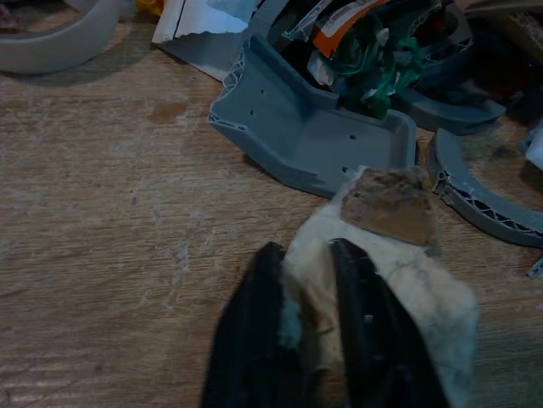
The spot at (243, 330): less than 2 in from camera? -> nope
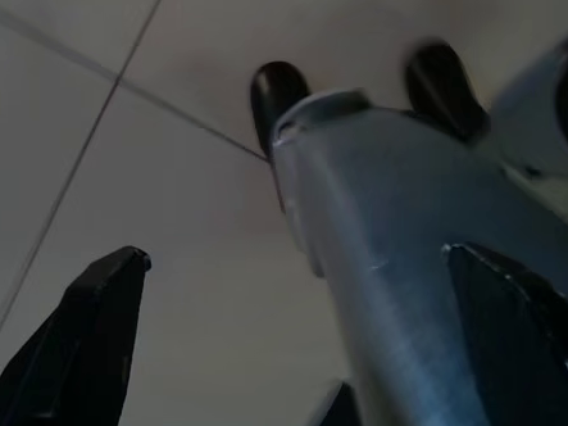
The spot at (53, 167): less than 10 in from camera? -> nope
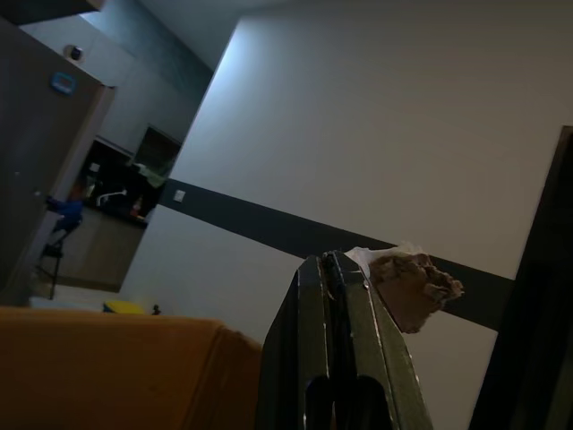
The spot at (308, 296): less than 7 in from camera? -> yep
